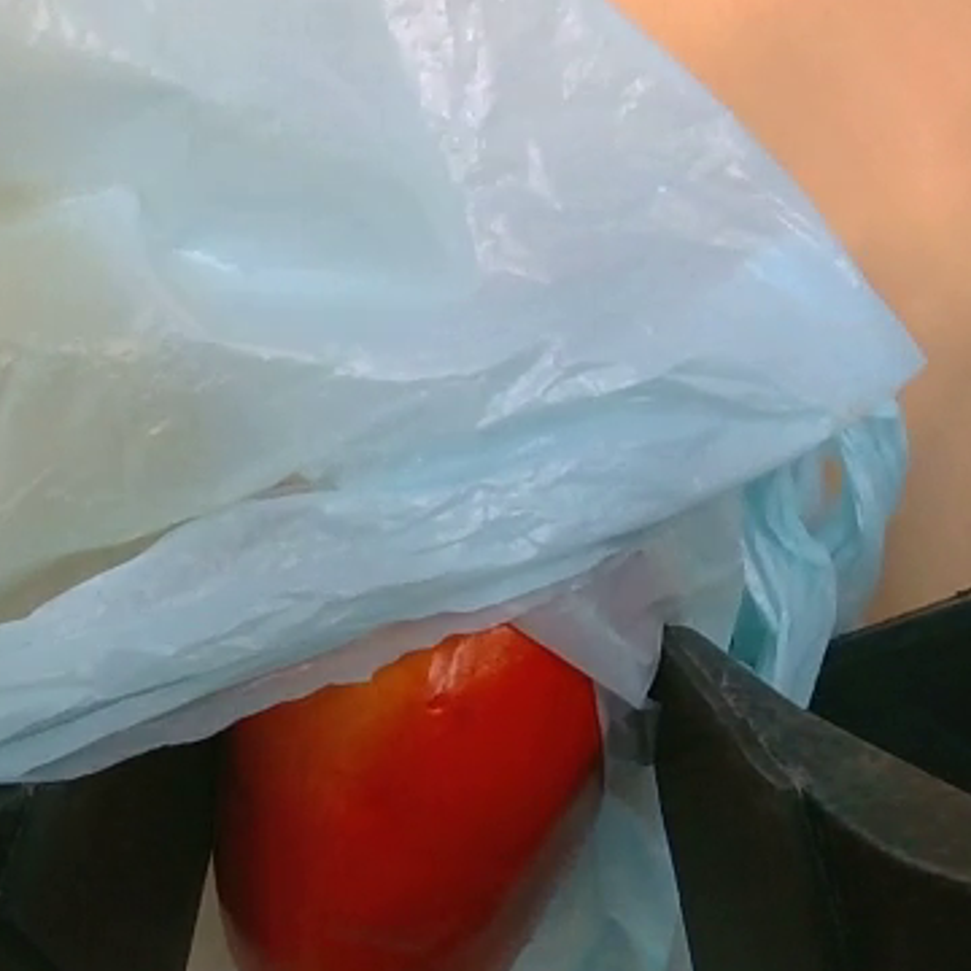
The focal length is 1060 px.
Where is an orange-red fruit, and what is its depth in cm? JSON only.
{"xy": [408, 840], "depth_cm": 11.5}
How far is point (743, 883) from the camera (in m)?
0.101
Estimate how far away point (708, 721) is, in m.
0.114
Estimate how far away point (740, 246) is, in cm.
12.2
